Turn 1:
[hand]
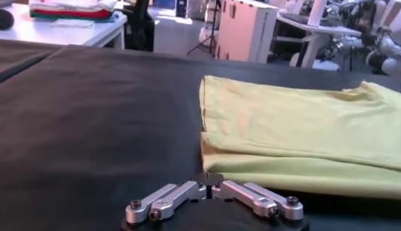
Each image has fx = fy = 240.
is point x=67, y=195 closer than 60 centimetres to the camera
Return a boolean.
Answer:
true
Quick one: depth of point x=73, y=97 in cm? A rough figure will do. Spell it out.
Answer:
thirty-nine centimetres
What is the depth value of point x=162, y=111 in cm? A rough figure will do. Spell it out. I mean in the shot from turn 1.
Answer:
thirty-nine centimetres
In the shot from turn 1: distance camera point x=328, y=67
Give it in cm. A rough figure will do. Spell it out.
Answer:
two hundred eighty-two centimetres
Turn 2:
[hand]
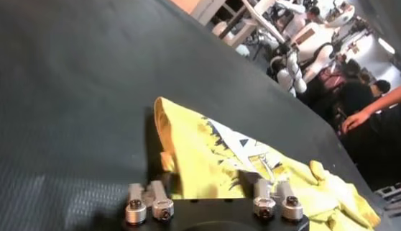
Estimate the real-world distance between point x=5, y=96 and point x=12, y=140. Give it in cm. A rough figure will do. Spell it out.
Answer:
four centimetres
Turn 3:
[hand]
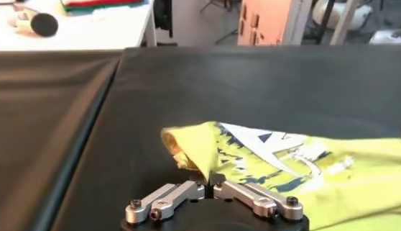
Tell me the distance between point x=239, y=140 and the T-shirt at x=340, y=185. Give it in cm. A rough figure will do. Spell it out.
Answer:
thirteen centimetres
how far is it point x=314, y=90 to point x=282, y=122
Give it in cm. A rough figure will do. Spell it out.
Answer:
twelve centimetres
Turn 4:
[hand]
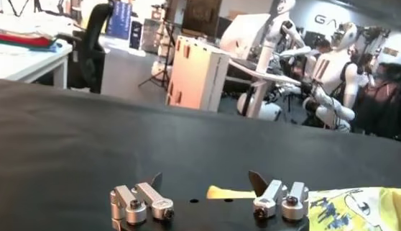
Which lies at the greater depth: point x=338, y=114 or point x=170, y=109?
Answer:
point x=338, y=114
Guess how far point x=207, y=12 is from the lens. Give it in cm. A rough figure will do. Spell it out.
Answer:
two hundred ten centimetres
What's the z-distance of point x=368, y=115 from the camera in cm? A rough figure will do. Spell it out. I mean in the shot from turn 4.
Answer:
two hundred ninety centimetres
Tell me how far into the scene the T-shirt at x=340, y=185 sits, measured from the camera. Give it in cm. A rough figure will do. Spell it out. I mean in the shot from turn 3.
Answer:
twenty-seven centimetres
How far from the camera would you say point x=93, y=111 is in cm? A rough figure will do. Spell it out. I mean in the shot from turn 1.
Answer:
thirty-six centimetres
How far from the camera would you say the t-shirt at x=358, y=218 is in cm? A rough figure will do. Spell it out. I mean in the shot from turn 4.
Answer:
twenty-seven centimetres
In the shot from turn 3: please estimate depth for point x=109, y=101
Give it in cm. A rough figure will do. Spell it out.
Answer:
forty-three centimetres
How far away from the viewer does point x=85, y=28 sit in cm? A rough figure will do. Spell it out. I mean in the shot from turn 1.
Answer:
eighty-one centimetres
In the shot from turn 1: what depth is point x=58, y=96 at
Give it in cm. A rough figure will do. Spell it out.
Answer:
thirty-eight centimetres
